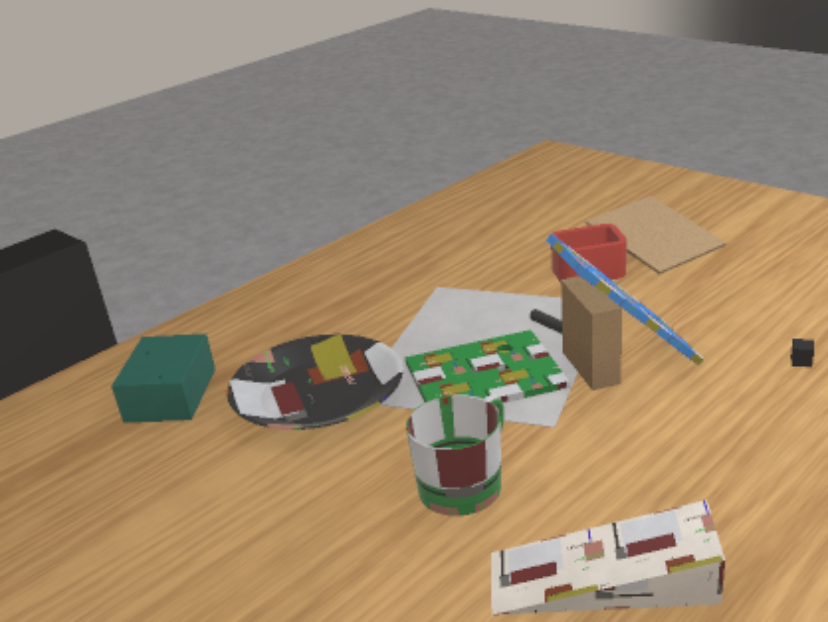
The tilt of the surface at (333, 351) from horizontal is 27°.
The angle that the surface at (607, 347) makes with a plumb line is 0°.
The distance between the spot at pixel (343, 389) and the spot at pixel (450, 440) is 180 mm.
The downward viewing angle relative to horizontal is 28°.
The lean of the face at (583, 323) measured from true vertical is 0°.
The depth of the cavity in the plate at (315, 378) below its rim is 15 mm.
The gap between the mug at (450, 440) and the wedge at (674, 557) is 52 mm.
